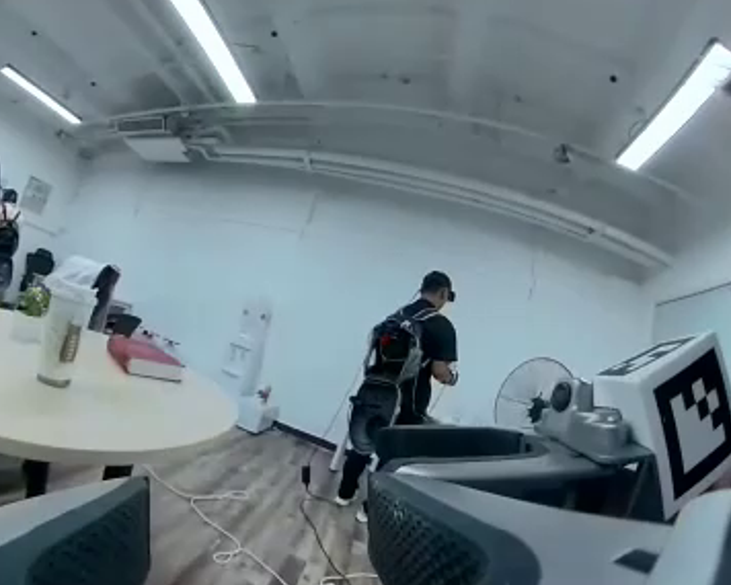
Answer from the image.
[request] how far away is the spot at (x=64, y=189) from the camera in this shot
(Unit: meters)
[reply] 3.609
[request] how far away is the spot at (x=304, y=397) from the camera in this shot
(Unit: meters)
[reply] 3.108
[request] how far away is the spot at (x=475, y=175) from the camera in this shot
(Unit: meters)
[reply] 3.436
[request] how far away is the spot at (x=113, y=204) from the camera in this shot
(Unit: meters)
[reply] 3.783
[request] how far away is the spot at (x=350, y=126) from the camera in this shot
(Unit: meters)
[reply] 3.596
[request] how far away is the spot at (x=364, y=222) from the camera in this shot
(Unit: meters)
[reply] 3.577
